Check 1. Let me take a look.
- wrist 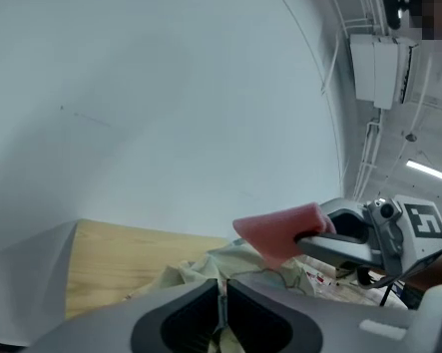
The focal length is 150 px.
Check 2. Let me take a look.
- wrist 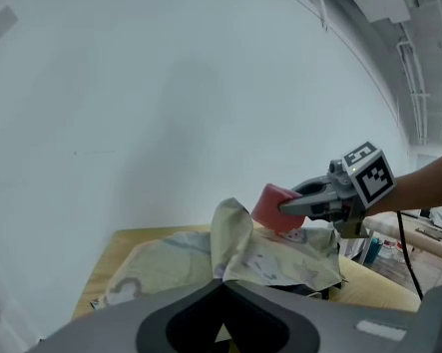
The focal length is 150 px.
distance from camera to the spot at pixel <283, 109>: 0.63 m
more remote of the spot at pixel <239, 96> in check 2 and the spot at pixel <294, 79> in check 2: The spot at pixel <294, 79> in check 2
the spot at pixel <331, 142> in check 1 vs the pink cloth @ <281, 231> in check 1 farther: The spot at pixel <331, 142> in check 1
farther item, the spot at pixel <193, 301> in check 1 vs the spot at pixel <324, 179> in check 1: The spot at pixel <324, 179> in check 1
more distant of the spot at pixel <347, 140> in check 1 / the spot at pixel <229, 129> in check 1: The spot at pixel <347, 140> in check 1
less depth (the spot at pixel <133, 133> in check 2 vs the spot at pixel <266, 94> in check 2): The spot at pixel <133, 133> in check 2
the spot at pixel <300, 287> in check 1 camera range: 0.19 m
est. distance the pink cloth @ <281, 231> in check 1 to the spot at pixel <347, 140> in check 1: 3.18 m
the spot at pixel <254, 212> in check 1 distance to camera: 0.81 m
